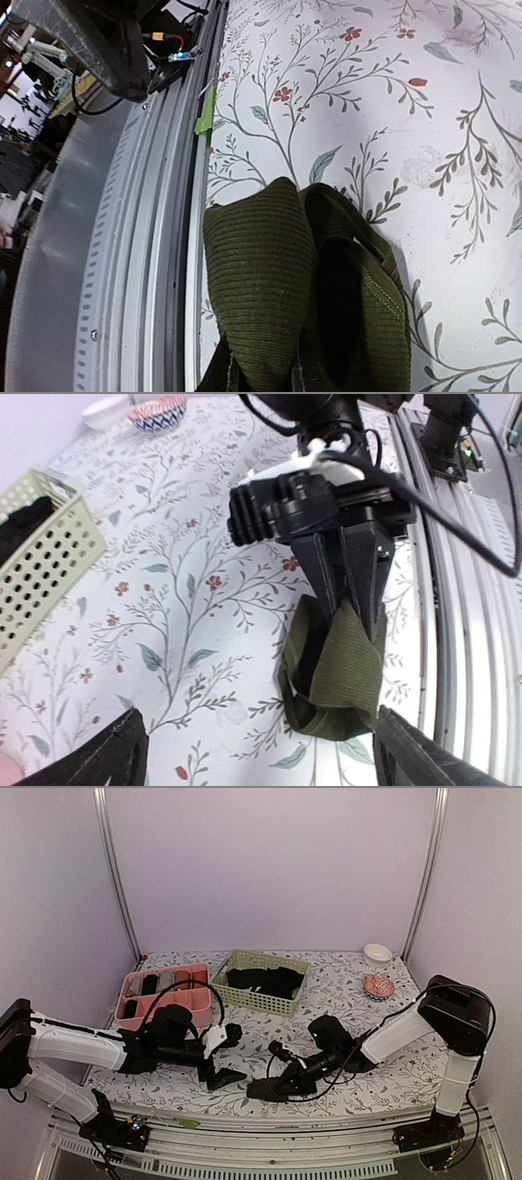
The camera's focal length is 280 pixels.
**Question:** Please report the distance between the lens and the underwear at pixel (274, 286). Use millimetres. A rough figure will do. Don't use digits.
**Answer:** Seventy-five millimetres

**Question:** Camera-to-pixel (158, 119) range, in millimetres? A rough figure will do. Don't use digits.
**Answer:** Two hundred ninety-seven millimetres

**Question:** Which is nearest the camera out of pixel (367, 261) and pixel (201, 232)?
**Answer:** Pixel (367, 261)

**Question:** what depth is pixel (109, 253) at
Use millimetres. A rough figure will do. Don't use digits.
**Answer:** Two hundred twenty-five millimetres

